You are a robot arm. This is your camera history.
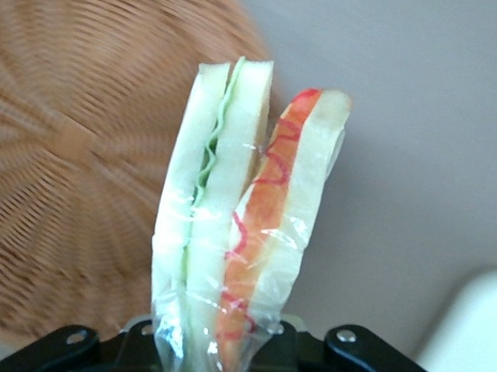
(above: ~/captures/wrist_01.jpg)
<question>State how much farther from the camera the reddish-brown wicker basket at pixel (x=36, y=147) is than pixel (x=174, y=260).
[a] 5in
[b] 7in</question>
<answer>b</answer>
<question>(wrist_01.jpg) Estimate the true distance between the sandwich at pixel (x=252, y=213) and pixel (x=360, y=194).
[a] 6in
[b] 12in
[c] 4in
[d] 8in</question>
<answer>d</answer>
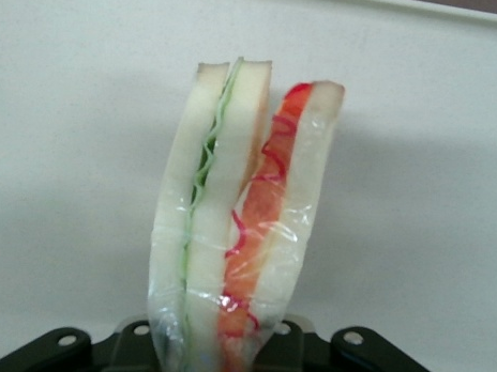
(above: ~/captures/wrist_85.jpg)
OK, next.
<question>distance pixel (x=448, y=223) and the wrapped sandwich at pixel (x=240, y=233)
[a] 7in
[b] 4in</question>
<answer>a</answer>
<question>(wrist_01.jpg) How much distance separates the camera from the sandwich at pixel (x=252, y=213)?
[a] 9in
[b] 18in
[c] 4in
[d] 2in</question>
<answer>c</answer>
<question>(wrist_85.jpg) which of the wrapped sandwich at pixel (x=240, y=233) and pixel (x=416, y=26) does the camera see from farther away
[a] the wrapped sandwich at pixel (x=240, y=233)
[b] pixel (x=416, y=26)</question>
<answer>b</answer>
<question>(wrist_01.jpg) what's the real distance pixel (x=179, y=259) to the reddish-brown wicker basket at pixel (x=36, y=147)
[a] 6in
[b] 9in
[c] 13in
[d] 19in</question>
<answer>b</answer>
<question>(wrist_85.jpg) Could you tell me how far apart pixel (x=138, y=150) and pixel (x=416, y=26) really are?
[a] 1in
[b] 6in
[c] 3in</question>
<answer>b</answer>
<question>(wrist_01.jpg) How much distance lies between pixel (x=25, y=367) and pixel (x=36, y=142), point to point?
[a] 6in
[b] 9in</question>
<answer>b</answer>
